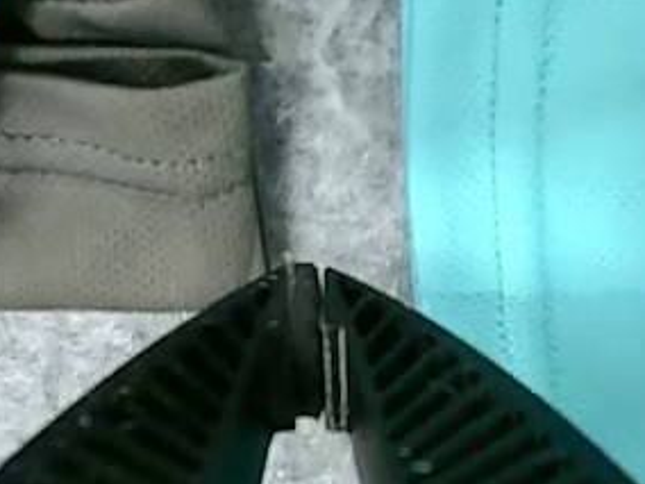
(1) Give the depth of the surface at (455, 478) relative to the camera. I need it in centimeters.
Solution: Roughly 9.5 cm.
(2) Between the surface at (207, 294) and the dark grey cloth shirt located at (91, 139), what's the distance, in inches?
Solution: Roughly 1.2 in.
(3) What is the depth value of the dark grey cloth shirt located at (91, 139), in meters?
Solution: Roughly 0.144 m.
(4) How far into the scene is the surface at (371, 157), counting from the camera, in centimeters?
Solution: Roughly 15.6 cm.
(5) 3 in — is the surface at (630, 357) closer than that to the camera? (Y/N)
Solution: N.
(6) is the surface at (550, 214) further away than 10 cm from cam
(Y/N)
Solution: Y.
